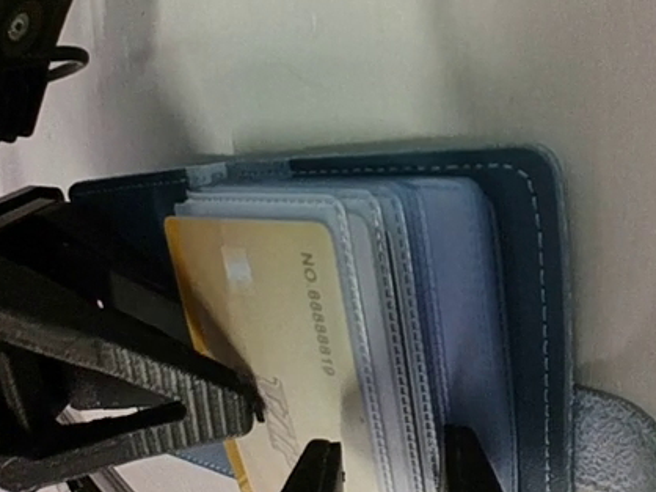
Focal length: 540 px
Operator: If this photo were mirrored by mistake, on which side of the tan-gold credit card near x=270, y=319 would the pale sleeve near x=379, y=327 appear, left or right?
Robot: Left
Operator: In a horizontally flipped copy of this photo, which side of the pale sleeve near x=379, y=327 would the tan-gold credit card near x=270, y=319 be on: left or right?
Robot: Right
